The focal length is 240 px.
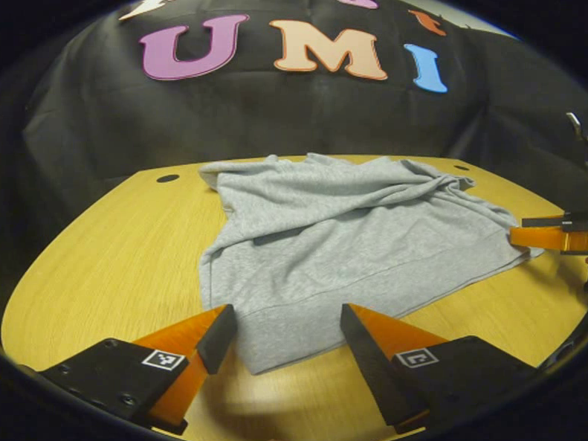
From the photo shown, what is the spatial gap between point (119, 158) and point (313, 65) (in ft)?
2.248

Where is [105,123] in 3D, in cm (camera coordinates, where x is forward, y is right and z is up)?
(50.8, -58.7, 35.3)

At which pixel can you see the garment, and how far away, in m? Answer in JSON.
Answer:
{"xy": [347, 248], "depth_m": 0.233}

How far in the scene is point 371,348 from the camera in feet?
0.304

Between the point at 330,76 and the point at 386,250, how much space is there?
0.653 meters

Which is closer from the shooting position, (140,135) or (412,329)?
(412,329)

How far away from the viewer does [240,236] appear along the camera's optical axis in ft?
0.780

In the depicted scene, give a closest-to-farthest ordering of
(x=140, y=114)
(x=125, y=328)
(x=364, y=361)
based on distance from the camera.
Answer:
1. (x=364, y=361)
2. (x=125, y=328)
3. (x=140, y=114)

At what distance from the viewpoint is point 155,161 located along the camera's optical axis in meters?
0.631

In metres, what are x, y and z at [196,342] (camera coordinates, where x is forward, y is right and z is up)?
(0.092, -0.046, -0.065)

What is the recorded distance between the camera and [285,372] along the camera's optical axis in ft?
0.397

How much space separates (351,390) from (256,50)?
805mm

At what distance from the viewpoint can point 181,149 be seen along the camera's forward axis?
0.634 m

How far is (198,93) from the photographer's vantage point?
55.8 cm

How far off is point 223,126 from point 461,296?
27.79 inches

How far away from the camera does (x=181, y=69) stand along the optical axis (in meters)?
0.502

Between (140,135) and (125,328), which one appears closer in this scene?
(125,328)

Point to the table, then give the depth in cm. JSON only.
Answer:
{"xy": [123, 248], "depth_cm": 24.8}

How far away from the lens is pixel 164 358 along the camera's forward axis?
0.067 metres
